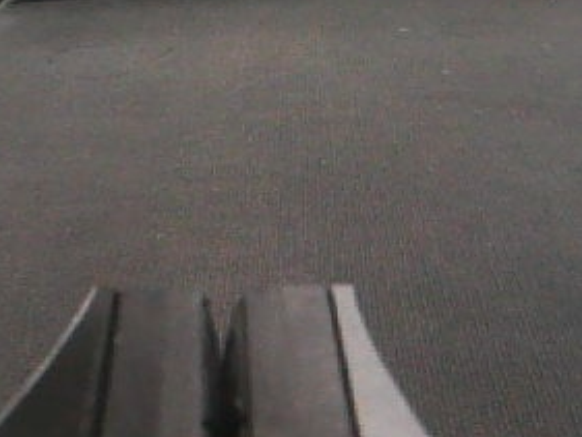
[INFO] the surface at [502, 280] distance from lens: 45.2 centimeters
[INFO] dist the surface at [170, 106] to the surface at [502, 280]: 28.8 centimeters
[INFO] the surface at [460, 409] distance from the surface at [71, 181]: 27.0 centimeters
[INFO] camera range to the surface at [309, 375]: 9.5 centimeters
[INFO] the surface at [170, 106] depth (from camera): 66.5 centimeters
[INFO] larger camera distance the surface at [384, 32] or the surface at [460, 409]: the surface at [384, 32]
